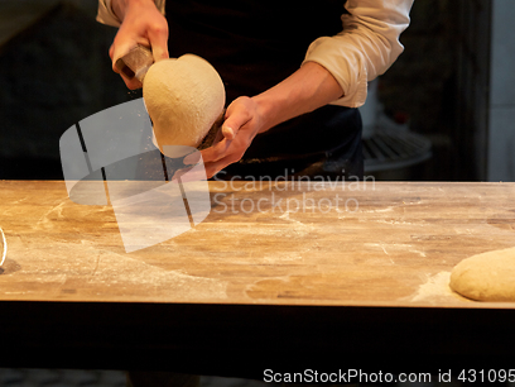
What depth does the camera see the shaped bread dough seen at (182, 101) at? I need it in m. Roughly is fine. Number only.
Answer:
1.34
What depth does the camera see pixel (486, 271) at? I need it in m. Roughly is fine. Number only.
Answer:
1.16
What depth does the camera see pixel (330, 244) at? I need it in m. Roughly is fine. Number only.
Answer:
1.32
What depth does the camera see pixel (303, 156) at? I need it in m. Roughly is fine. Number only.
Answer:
1.70
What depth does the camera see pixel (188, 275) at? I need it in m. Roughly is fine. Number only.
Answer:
1.23
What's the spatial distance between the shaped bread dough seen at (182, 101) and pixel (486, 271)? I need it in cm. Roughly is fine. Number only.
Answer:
54
